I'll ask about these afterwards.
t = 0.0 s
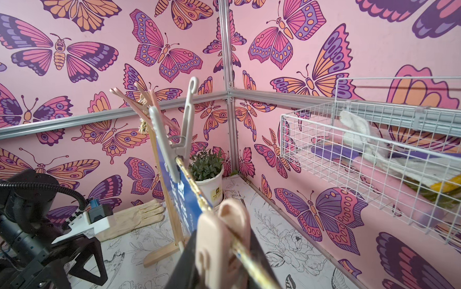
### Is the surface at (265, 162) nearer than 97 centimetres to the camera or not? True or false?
True

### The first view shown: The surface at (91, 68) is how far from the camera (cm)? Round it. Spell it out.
Fifty-eight centimetres

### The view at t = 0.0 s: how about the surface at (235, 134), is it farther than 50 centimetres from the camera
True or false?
True

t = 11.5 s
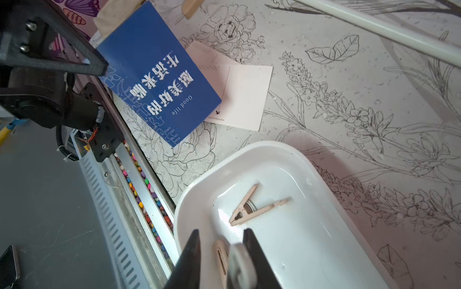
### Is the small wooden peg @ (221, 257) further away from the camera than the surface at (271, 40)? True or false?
False

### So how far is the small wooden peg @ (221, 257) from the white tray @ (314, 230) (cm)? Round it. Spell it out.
Twelve centimetres

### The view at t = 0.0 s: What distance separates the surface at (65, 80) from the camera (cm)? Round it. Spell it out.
Fifty-six centimetres

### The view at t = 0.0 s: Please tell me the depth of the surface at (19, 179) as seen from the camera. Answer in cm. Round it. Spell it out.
Twenty-seven centimetres

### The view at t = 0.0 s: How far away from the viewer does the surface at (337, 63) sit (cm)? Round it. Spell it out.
Forty-one centimetres

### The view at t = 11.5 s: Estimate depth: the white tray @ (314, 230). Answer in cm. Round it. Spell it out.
Twenty-one centimetres

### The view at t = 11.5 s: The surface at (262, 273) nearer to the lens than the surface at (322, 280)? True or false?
True

